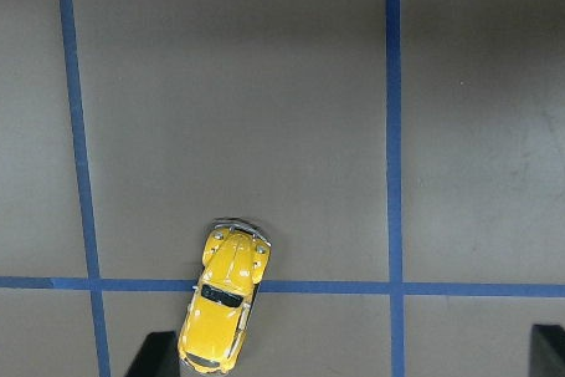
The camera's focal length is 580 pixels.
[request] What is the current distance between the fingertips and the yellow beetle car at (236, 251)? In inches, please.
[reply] 10.6in
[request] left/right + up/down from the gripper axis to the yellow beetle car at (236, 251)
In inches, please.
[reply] left: 2.5in, down: 2.1in
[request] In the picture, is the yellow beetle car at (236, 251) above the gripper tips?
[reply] yes
